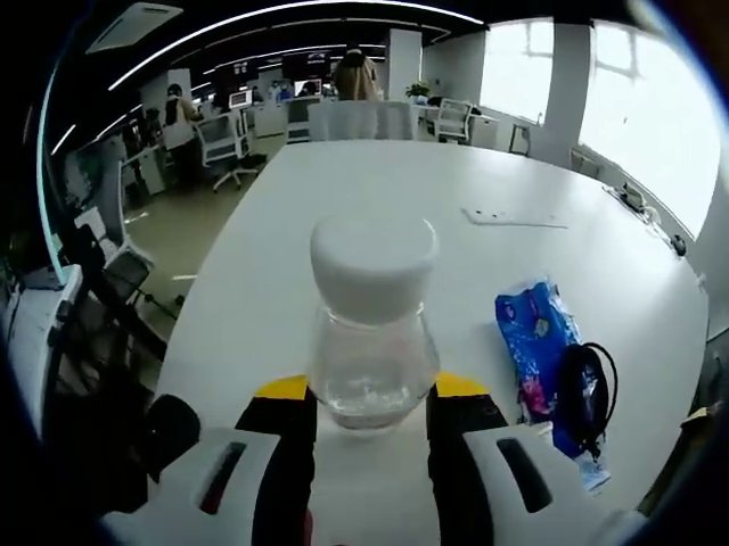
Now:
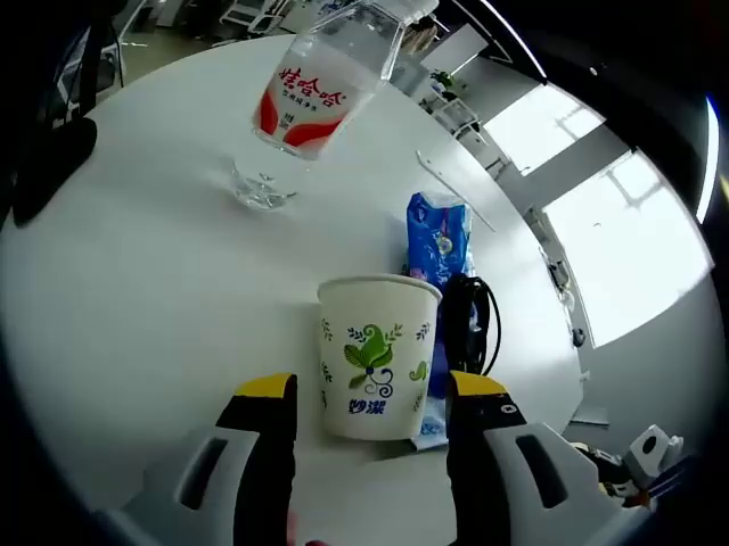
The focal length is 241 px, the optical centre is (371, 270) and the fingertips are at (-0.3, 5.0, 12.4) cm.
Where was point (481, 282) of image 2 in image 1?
[586, 345]
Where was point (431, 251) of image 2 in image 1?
[532, 342]
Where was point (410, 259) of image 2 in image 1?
[518, 364]
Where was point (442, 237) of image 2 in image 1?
[537, 321]
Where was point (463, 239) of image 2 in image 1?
[555, 313]
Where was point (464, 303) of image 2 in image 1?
[573, 382]
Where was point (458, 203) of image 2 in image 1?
[537, 279]
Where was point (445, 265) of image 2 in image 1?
[550, 344]
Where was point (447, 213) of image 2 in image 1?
[531, 294]
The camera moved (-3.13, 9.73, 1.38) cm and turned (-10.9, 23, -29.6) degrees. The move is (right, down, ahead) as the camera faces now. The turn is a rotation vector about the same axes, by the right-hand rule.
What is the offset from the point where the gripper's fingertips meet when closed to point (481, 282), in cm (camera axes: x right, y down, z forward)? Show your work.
Match in image 1: (586, 345)
Lens distortion: too large to triangulate
Depth by eye: about 21.2 cm
Right of the camera: about 10.4 cm
Down from the camera: about 1.1 cm
Offset = (right, down, depth) - fingertips = (10.4, 1.1, 21.2) - (-0.3, 5.0, 12.4) = (10.7, -3.9, 8.8) cm
Between the fingers? no
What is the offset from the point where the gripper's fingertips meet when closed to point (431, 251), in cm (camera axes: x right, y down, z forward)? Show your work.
Match in image 1: (532, 342)
Lens distortion: too large to triangulate
Depth by eye: about 22.4 cm
Right of the camera = (x - centre x) * depth / focal length = (431 - 371) * 22.4 / 241 = 5.6 cm
Down from the camera = (y - centre y) * depth / focal length = (251 - 270) * 22.4 / 241 = -1.8 cm
Offset = (right, down, depth) - fingertips = (5.6, -1.8, 22.4) - (-0.3, 5.0, 12.4) = (5.9, -6.8, 10.0) cm
Between the fingers? no
